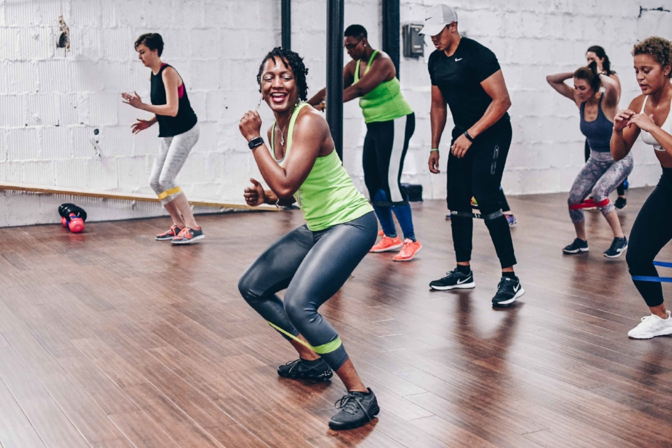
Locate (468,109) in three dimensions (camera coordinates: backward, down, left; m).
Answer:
(-4.13, -0.61, -0.70)

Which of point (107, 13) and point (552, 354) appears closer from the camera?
point (552, 354)

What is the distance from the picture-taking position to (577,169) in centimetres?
916

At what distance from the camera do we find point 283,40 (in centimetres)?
736

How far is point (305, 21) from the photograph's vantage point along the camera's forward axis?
7.46m

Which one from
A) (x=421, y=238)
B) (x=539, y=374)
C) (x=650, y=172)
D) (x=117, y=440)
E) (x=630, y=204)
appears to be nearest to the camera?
(x=117, y=440)

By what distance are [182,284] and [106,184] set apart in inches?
106

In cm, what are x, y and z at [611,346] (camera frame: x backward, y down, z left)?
(-340, 54, -121)

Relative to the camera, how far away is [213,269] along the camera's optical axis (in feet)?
16.4

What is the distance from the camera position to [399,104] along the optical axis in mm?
5227

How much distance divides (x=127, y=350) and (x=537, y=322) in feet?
6.37

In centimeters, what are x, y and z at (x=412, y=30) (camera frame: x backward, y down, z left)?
(-791, -197, -78)

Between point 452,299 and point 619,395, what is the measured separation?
1487 mm

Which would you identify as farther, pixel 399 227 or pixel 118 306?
pixel 399 227

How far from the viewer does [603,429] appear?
2508 millimetres

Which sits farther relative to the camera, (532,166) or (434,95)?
(532,166)

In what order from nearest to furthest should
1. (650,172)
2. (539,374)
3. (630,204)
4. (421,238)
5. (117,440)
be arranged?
(117,440), (539,374), (421,238), (630,204), (650,172)

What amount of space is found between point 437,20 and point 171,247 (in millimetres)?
2737

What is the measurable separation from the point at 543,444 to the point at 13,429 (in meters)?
1.68

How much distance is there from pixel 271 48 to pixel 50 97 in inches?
80.7

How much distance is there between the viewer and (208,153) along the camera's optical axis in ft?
23.9

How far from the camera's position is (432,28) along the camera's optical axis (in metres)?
4.03

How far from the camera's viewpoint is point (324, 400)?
9.18 ft
